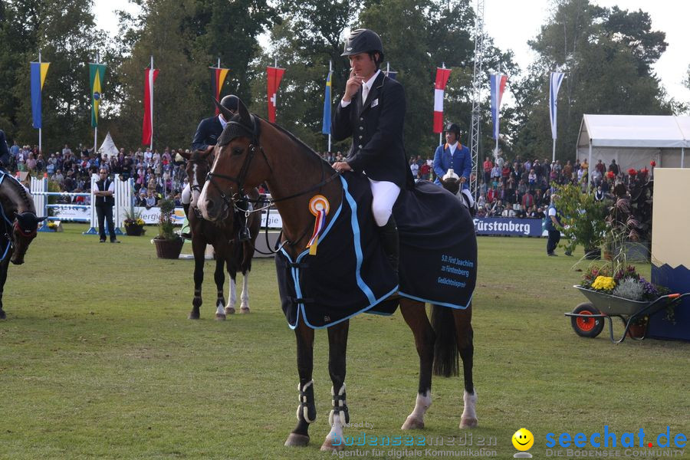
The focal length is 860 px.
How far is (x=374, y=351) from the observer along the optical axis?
9.30 metres

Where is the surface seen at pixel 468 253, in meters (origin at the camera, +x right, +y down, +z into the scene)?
(0.97, 0.18, 6.78)

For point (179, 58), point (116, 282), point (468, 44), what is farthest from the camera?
point (468, 44)

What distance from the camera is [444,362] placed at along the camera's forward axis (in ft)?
23.2

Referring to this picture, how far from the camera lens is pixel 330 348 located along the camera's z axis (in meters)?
5.81

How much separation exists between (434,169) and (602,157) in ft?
91.2

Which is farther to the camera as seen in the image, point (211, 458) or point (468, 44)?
point (468, 44)

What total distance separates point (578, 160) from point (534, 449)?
121 ft

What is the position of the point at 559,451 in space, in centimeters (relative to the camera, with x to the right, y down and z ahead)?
(140, 144, 564)

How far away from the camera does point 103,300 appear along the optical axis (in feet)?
42.3

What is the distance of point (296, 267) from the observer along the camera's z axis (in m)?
5.71

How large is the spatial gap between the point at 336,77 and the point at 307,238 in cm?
5857

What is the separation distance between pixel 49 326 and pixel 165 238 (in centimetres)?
1025

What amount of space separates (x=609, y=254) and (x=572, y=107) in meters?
54.9

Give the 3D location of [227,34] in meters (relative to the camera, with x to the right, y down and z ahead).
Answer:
(-8.66, -14.37, 63.62)

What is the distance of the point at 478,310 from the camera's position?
1302cm

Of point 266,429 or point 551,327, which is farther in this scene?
point 551,327

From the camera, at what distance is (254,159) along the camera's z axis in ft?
18.7

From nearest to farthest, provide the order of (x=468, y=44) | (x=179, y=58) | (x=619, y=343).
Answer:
1. (x=619, y=343)
2. (x=179, y=58)
3. (x=468, y=44)

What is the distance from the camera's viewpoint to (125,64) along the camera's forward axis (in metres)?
54.5

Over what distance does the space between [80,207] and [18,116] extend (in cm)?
2582

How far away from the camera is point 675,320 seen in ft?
33.8

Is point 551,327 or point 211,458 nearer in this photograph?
point 211,458
